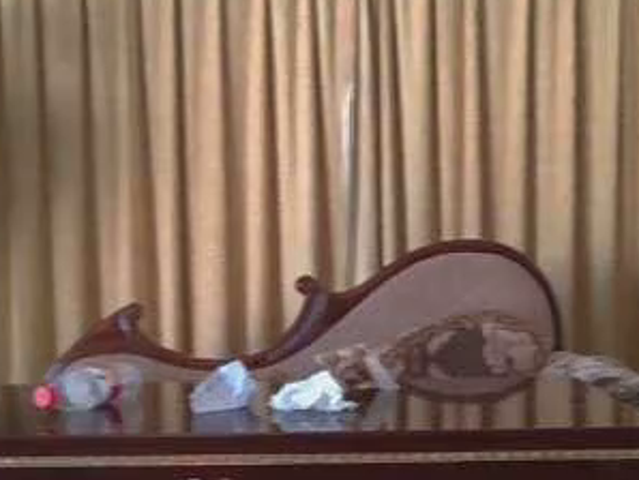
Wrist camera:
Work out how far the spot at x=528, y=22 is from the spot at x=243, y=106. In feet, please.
3.7
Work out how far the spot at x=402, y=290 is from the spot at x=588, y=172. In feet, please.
3.5
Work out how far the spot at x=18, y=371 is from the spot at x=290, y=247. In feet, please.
3.8
